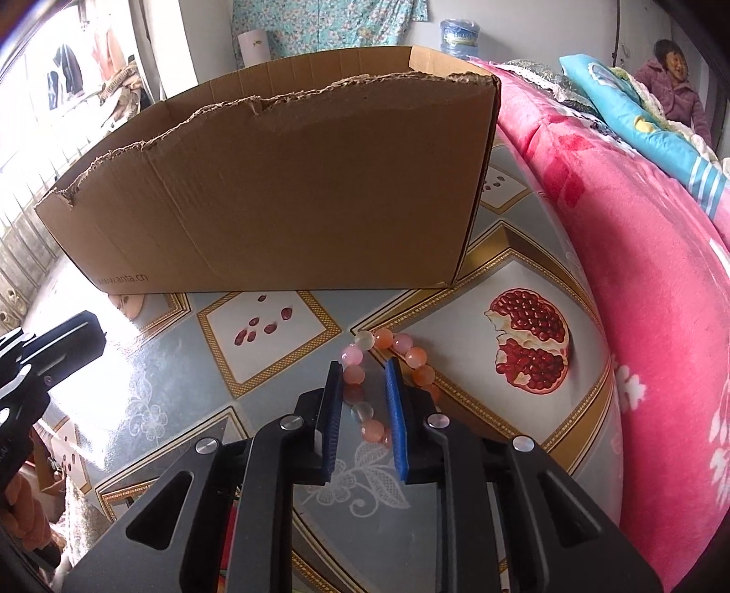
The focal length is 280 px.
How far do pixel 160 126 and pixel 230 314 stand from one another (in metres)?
0.275

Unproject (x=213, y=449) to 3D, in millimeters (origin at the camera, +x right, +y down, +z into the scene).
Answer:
(-42, 42, 63)

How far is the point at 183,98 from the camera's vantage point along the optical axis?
0.214 m

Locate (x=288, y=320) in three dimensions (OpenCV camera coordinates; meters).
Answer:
(-0.041, 0.010, 0.151)

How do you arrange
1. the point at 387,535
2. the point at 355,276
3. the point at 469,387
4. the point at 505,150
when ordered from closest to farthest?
1. the point at 387,535
2. the point at 469,387
3. the point at 355,276
4. the point at 505,150

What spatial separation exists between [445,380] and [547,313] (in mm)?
74

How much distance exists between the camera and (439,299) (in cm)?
15.1

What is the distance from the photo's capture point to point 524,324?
0.134 m

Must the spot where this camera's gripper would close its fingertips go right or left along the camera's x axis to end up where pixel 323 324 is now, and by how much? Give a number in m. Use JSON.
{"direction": "left", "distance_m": 0.021}

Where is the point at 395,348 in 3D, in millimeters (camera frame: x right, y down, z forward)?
(16, 22, 132)

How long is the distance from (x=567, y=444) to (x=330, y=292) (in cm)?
15.2

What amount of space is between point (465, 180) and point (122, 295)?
26.1 centimetres

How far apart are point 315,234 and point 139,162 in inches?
3.59

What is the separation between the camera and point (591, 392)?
106 millimetres

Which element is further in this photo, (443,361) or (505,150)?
(505,150)

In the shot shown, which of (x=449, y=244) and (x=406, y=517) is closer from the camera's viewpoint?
(x=406, y=517)

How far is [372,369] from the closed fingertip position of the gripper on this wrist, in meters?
0.006

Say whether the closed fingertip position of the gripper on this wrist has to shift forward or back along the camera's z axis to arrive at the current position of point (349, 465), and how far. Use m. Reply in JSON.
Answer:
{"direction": "back", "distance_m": 0.024}

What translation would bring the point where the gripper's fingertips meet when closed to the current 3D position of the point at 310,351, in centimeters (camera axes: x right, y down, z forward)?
(-2.7, -1.1, 1.0)

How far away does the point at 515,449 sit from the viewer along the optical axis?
2.42 inches

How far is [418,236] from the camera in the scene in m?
0.122

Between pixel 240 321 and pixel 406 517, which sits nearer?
pixel 406 517

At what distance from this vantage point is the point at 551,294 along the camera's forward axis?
0.463ft

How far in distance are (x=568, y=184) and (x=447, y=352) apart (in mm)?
247

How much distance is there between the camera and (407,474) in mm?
65

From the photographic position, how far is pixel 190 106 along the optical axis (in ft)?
0.736

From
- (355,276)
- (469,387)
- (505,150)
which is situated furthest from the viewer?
(505,150)
